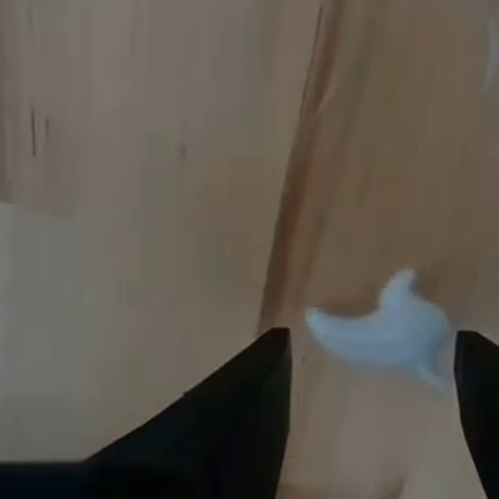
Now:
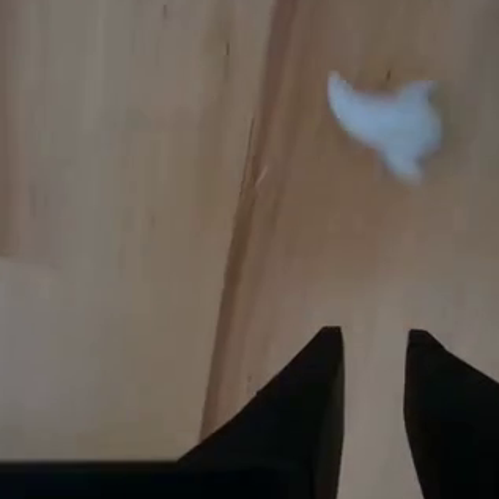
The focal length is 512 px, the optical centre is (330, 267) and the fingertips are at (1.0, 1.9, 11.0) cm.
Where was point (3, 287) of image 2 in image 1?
[2, 235]
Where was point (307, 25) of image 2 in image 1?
out of view
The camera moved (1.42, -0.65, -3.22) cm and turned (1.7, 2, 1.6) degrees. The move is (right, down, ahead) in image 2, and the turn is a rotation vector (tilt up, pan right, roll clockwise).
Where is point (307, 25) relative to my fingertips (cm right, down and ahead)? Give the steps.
Match in image 1: out of view, so can't triangulate
Estimated depth ≈ 12.8 cm
Right of the camera = (x − centre x) × depth ÷ focal length = (307 − 330) × 12.8 ÷ 512 = -0.6 cm
Down from the camera = (y − centre y) × depth ÷ focal length = (25 − 267) × 12.8 ÷ 512 = -6.1 cm
From the fingertips = (right, down, depth) − fingertips = (-0.6, -6.1, 12.8) − (1.0, 1.9, 11.0) = (-1.6, -8.0, 1.8) cm
Between the fingers? no
